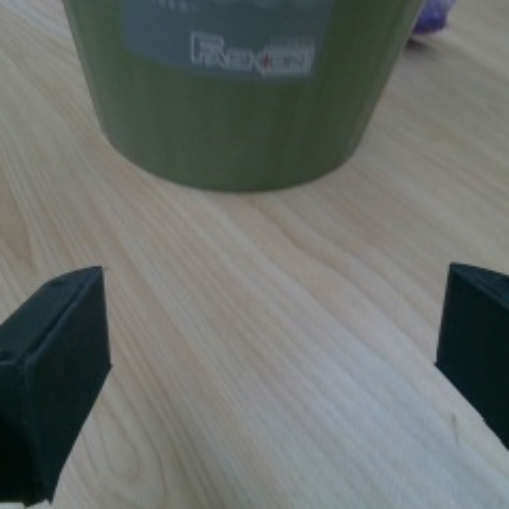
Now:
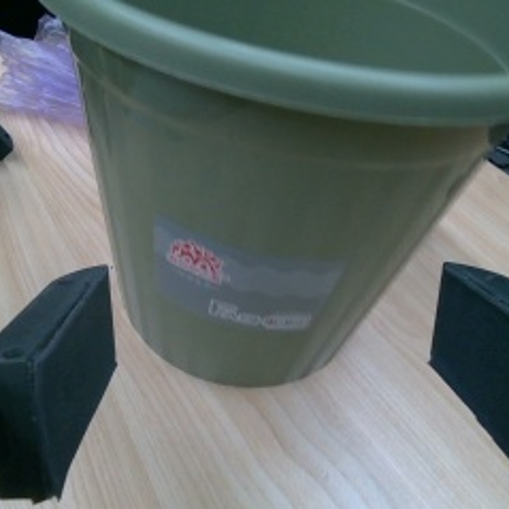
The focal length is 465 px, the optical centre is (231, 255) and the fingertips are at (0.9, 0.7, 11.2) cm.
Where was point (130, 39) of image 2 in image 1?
out of view
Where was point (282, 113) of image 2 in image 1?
out of view
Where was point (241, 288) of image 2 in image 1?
[225, 1]
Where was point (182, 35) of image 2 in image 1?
out of view
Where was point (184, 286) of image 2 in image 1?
[157, 21]
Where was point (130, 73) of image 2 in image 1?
out of view
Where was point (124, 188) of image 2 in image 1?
out of view
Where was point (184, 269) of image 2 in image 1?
out of view
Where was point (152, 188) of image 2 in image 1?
out of view
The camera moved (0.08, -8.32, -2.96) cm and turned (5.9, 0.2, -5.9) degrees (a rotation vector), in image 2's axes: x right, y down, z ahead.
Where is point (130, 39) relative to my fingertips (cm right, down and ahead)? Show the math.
In image 1: out of view, so can't triangulate
Depth by eye ≈ 11.8 cm
Right of the camera = (x - centre x) * depth / focal length = (130 - 231) * 11.8 / 465 = -2.6 cm
Down from the camera = (y - centre y) * depth / focal length = (39 - 255) * 11.8 / 465 = -5.5 cm
From the fingertips = (right, down, depth) - fingertips = (-2.6, -5.5, 11.8) - (0.9, 0.7, 11.2) = (-3.5, -6.2, 0.6) cm
Would the fingertips close on that exact spot? no
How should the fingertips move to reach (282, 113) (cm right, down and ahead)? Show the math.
In image 1: out of view, so can't triangulate
Depth by eye ≈ 12.7 cm
Right of the camera = (x - centre x) * depth / focal length = (282 - 231) * 12.7 / 465 = 1.4 cm
Down from the camera = (y - centre y) * depth / focal length = (113 - 255) * 12.7 / 465 = -3.9 cm
From the fingertips = (right, down, depth) - fingertips = (1.4, -3.9, 12.7) - (0.9, 0.7, 11.2) = (0.5, -4.6, 1.5) cm
Would the fingertips close on that exact spot? no
